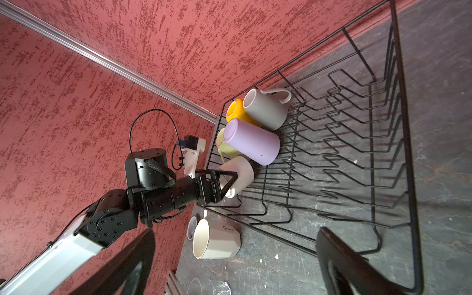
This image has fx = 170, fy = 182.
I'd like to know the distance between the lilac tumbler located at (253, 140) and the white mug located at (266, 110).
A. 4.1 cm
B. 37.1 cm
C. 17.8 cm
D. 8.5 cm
D.
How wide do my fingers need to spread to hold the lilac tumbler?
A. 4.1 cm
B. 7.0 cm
B.
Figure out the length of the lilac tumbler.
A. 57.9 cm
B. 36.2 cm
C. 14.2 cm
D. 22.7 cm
C.
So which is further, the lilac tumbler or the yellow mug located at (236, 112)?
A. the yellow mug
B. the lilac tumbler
A.
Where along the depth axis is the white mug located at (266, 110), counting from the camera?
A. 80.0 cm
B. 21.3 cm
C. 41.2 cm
C.
